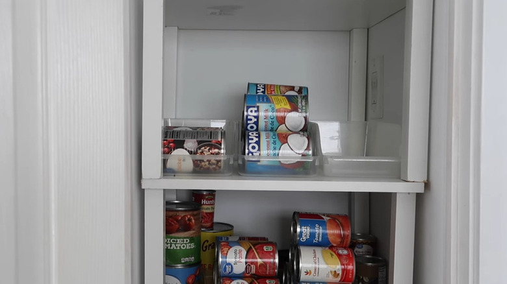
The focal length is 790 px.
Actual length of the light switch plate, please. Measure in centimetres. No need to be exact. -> approximately 12cm
